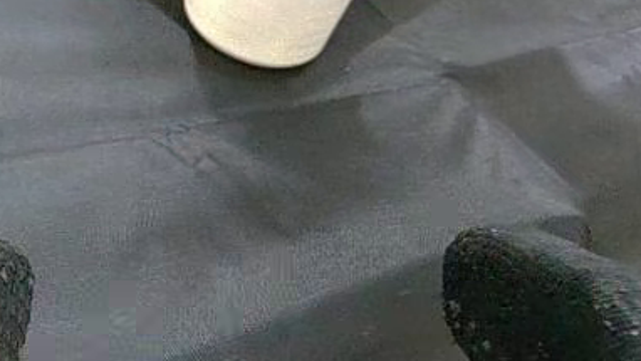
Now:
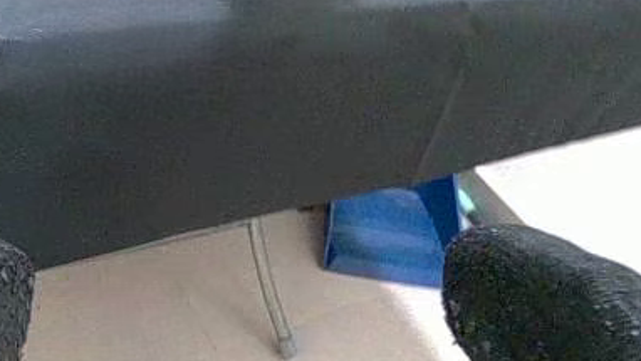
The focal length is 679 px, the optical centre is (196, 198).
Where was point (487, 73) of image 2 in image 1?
hidden
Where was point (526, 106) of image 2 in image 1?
hidden
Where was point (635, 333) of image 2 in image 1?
on the gripper
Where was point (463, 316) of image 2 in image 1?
on the gripper
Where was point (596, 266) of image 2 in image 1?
on the gripper
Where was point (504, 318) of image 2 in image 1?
on the gripper
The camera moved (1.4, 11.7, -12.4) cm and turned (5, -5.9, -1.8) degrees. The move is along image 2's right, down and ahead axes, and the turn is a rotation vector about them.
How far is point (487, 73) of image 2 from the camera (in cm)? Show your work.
In image 1: hidden, so can't triangulate
Depth ≈ 33.6 cm
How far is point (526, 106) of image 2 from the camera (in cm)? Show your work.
In image 1: hidden, so can't triangulate
Depth ≈ 36.3 cm
